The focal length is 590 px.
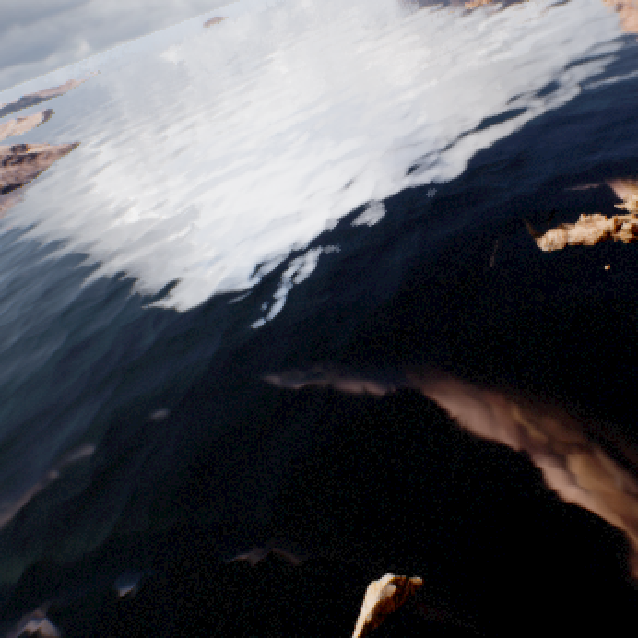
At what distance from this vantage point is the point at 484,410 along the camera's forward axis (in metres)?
33.2

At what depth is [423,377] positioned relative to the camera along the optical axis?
122ft

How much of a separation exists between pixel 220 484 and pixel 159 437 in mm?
7940

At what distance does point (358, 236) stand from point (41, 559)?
33.4 metres

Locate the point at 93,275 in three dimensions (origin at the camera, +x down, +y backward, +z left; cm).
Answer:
(-569, -7357, 2580)

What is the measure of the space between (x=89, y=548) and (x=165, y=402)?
11171mm

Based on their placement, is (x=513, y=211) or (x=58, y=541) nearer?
(x=58, y=541)

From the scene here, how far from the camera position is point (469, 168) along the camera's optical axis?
58.1m

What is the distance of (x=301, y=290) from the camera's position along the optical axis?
51.9m

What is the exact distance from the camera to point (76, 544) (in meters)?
38.8

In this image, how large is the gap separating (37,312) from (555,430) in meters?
59.1

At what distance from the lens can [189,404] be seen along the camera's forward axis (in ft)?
149

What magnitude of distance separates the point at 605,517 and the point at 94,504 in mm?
30310

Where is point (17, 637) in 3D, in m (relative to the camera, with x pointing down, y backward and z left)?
(15.75, -35.19, 14.88)

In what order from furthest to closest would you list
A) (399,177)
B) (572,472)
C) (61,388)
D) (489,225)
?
1. (399,177)
2. (61,388)
3. (489,225)
4. (572,472)

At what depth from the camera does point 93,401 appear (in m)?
50.9

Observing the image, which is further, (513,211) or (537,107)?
(537,107)

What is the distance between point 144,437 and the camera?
44.3m

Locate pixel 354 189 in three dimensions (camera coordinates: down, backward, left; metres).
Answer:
(-14.87, -65.23, -4.25)

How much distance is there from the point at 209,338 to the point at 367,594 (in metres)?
28.1

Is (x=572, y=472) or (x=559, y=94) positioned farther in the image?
(x=559, y=94)

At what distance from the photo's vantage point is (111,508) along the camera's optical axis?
4003cm

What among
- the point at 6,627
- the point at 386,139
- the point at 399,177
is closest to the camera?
the point at 6,627
